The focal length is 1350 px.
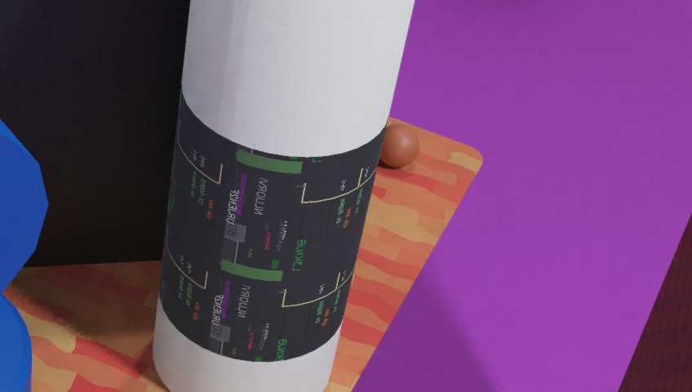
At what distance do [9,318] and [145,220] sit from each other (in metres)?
0.103

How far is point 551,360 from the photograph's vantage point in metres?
1.823

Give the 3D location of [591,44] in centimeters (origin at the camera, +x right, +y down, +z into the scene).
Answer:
(45.9, -28.3, 252.4)

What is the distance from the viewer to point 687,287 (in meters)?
1.259

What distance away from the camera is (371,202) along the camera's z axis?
0.774 metres

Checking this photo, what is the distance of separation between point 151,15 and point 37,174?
0.133m

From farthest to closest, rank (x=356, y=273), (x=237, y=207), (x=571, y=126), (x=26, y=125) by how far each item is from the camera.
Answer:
(x=571, y=126) → (x=356, y=273) → (x=26, y=125) → (x=237, y=207)

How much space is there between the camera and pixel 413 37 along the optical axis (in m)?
2.437

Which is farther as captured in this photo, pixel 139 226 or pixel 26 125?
pixel 139 226

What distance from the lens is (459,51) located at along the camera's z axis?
2426mm

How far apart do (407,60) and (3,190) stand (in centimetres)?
190.4

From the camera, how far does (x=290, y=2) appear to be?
49.1 cm

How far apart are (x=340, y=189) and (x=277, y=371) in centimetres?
10.3

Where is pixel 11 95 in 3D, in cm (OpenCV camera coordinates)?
(-15.3, -4.6, 61.8)

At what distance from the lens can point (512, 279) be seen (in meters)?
1.944

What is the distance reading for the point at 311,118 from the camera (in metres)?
0.523

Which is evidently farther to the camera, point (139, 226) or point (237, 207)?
point (139, 226)

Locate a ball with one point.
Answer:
(399, 145)
